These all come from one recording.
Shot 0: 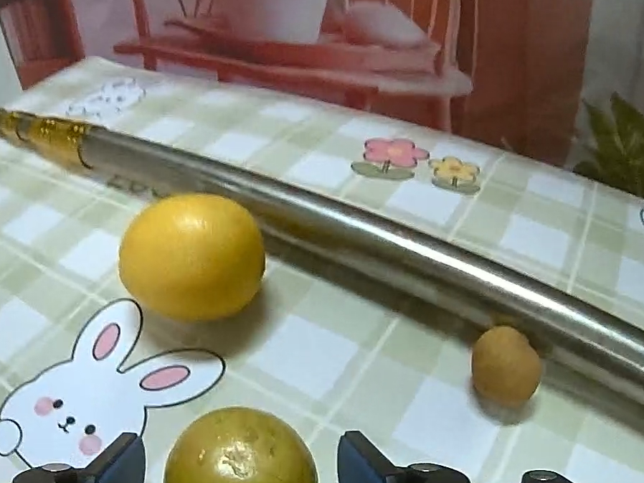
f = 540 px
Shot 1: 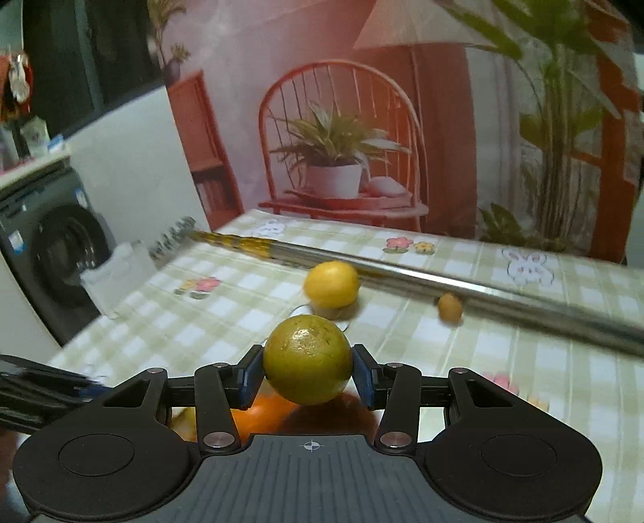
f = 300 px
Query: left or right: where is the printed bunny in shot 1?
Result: right
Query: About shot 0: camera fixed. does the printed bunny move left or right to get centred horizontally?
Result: right
